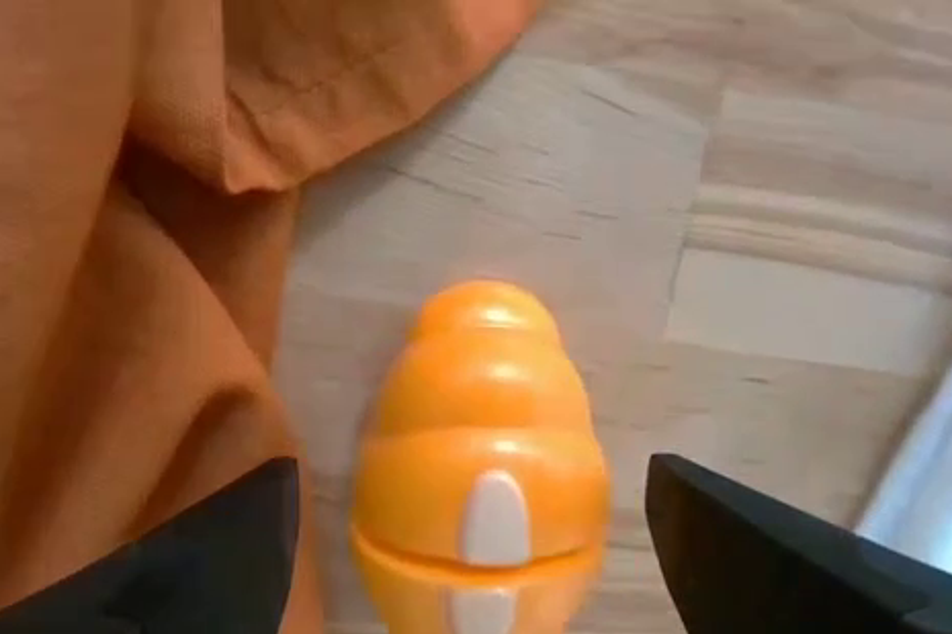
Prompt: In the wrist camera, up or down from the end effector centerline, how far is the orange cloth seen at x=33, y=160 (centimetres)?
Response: up 5.2

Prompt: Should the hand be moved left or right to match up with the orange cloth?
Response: left

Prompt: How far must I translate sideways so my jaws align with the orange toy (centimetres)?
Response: left 0.2

